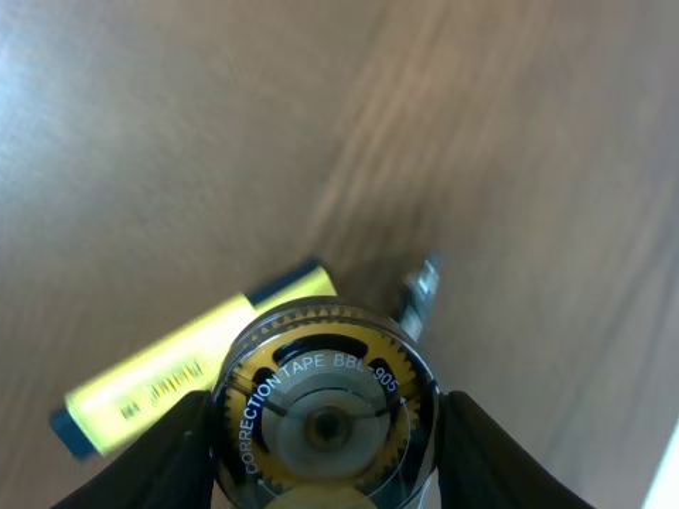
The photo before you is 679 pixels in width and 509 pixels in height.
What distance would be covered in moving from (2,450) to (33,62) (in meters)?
0.139

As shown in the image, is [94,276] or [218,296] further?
[218,296]

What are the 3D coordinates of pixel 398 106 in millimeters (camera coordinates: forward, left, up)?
(205, -26, 66)

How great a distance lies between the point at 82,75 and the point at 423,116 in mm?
139

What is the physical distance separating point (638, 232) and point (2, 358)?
0.338 m

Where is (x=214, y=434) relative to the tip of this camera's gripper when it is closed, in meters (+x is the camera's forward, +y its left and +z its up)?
(-0.022, 0.015, 0.005)

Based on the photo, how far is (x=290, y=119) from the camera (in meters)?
0.186

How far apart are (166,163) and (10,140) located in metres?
0.050

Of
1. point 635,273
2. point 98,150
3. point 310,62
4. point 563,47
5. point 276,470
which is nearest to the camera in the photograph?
point 276,470

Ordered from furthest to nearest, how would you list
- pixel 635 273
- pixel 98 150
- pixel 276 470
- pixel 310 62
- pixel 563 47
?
pixel 635 273
pixel 563 47
pixel 310 62
pixel 98 150
pixel 276 470

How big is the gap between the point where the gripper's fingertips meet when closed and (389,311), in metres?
0.132

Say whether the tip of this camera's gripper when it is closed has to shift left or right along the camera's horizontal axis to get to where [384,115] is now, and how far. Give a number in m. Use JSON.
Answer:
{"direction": "right", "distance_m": 0.024}

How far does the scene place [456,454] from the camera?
2.67 inches

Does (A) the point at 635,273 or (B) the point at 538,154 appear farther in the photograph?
(A) the point at 635,273

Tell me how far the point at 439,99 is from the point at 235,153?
0.098m

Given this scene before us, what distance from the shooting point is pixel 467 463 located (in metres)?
0.067

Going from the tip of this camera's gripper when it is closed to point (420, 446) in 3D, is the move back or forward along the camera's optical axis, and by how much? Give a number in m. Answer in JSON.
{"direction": "back", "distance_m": 0.020}

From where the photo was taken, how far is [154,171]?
168mm

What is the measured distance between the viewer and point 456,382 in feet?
0.821

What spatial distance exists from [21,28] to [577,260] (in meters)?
0.284

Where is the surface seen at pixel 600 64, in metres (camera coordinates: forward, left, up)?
(0.251, -0.141, 0.103)

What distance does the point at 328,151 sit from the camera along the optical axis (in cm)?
19.6

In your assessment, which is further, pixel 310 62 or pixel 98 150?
pixel 310 62

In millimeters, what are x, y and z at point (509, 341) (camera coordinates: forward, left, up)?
(261, -96, -49)

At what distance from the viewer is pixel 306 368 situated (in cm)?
8.3

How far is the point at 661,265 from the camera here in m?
0.306

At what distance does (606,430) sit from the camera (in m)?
0.316
